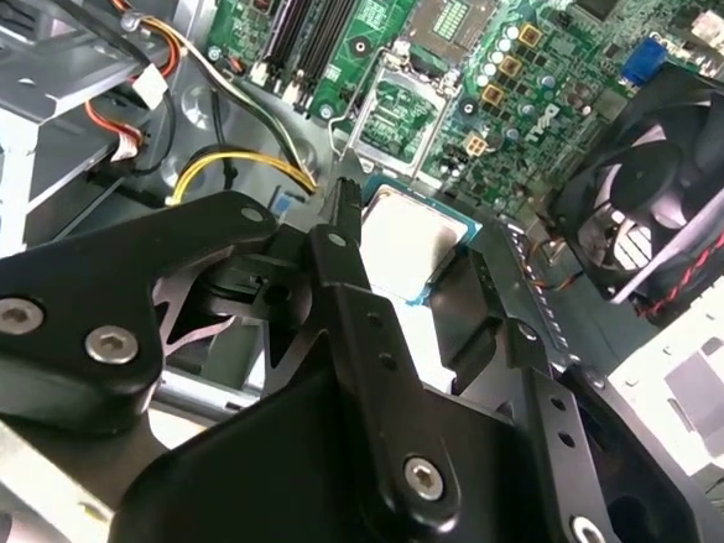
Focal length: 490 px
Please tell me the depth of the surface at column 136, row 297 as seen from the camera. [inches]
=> 2.9
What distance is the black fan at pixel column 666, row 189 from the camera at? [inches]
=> 8.1
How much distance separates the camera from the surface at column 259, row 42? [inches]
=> 11.1
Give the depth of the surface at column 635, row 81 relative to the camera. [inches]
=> 11.2
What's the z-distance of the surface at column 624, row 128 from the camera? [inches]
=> 10.0
